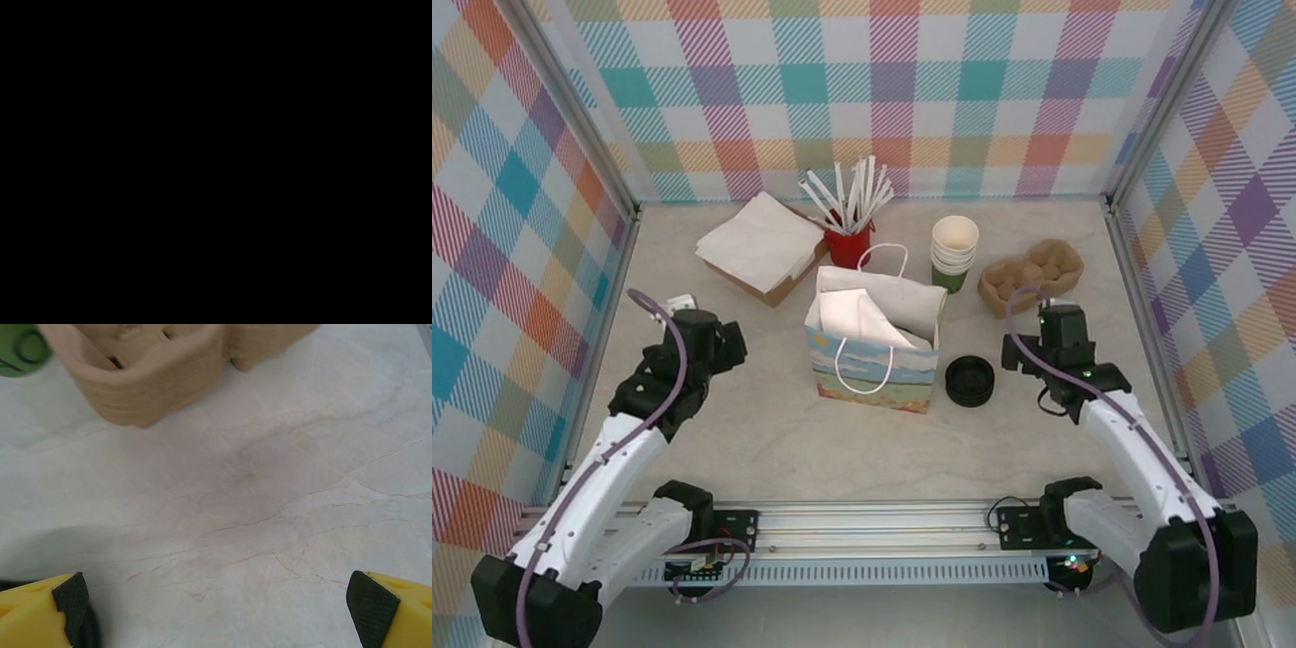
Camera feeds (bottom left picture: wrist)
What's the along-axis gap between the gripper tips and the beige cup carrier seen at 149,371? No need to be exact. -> about 0.09 m
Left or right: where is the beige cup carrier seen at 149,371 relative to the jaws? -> left
